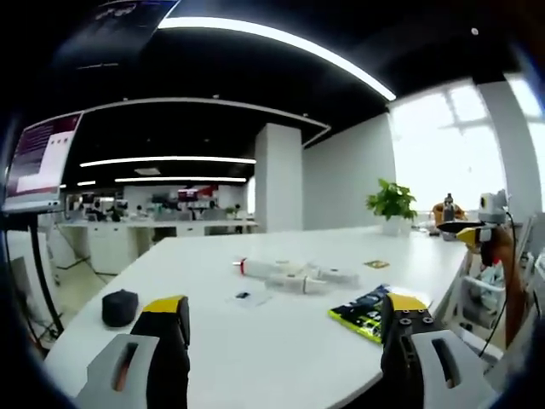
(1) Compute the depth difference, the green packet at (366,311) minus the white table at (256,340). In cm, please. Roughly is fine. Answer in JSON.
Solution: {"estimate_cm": 4}
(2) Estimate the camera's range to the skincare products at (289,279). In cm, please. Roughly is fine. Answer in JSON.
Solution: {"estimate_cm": 32}
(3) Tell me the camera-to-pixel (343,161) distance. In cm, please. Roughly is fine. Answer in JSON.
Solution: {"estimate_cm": 325}
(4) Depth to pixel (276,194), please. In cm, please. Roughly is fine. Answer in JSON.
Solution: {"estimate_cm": 313}
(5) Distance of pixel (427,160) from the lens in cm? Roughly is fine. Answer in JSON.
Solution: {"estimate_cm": 178}
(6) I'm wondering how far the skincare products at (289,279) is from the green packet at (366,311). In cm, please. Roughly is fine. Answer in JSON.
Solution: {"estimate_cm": 15}
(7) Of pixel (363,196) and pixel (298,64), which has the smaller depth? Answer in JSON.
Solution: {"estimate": "pixel (298,64)"}
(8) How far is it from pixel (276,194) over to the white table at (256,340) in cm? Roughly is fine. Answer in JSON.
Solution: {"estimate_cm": 299}
